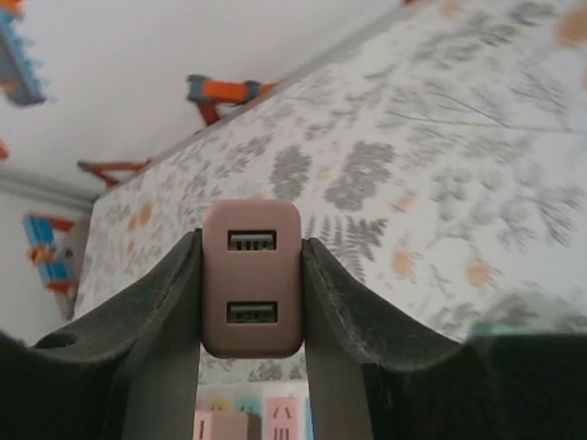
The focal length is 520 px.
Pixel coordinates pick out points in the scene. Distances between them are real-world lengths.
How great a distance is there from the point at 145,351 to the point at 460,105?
0.34 meters

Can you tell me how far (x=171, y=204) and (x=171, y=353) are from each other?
23.99 inches

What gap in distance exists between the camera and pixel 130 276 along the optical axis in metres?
0.72

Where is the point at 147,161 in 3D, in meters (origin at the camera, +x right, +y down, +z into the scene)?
(-0.234, -0.095, 0.816)

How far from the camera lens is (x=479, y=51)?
0.36m

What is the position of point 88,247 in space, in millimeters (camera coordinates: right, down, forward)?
(-352, 46, 876)

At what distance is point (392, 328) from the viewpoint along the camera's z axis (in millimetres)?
85

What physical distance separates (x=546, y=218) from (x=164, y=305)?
10.58 inches

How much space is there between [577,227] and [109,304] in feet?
0.89

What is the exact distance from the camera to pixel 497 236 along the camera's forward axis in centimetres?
32.3

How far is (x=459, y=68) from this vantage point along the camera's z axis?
14.62 inches

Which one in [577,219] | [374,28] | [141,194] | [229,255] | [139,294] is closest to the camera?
[139,294]

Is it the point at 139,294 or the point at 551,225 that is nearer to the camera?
the point at 139,294

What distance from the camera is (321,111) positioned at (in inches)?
18.89

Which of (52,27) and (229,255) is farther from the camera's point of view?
(52,27)

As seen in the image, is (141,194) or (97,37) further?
(141,194)

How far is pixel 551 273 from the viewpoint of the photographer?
294 millimetres

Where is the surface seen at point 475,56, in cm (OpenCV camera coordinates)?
(12.6, -11.5, 36.4)

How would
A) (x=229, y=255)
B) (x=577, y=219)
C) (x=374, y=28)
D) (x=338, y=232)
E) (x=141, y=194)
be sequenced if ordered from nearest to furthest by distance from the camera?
(x=229, y=255) → (x=577, y=219) → (x=338, y=232) → (x=374, y=28) → (x=141, y=194)

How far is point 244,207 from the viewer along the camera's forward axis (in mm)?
132

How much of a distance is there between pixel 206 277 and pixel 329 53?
0.42m

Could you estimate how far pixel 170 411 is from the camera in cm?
8.3

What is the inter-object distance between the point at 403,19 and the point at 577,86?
0.554 ft
